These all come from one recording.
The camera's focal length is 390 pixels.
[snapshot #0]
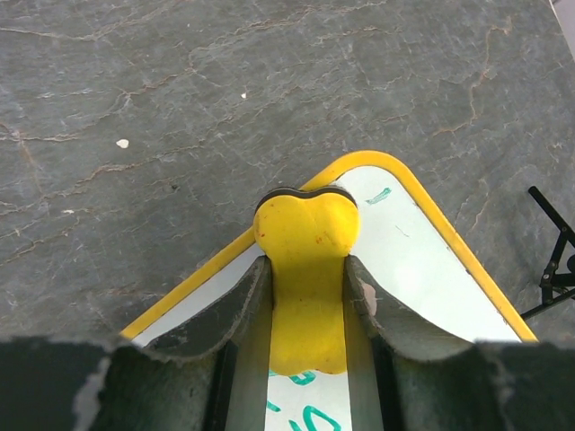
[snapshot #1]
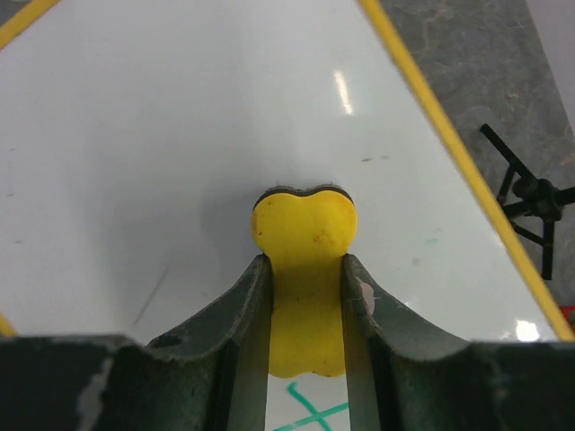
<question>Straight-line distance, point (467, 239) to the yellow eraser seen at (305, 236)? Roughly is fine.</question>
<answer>6cm</answer>
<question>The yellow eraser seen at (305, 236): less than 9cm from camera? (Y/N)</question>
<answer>N</answer>
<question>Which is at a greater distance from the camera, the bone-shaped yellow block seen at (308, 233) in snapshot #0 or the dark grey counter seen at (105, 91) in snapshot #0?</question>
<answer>the dark grey counter</answer>
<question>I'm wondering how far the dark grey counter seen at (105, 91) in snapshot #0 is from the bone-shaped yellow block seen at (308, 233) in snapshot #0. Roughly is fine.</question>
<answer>20cm</answer>
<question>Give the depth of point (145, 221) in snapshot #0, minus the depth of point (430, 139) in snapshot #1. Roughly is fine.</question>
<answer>13cm</answer>
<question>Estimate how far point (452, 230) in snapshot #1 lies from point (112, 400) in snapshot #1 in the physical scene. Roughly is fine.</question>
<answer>12cm</answer>
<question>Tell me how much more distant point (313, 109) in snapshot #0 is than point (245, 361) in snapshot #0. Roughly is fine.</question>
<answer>25cm</answer>
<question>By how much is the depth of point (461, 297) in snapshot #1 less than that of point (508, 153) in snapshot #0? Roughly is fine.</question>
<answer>29cm</answer>
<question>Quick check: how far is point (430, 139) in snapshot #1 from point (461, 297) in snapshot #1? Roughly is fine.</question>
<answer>6cm</answer>
